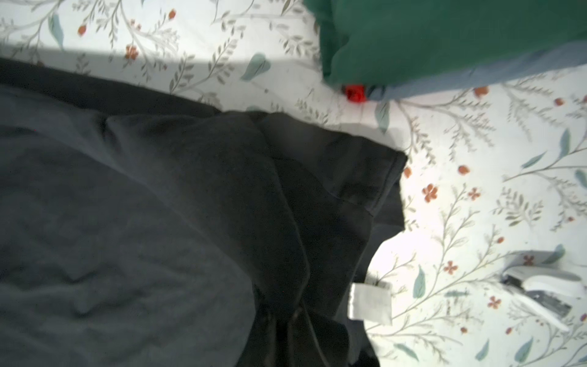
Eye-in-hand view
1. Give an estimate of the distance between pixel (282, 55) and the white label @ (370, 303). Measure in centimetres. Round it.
25 centimetres.
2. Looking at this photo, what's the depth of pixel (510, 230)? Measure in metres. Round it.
0.21 metres.
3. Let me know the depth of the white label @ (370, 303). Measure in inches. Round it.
9 inches.
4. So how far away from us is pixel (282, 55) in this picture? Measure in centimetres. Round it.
20 centimetres.
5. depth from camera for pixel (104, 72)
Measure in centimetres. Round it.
19 centimetres.
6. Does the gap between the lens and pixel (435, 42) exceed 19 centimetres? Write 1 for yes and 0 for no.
0
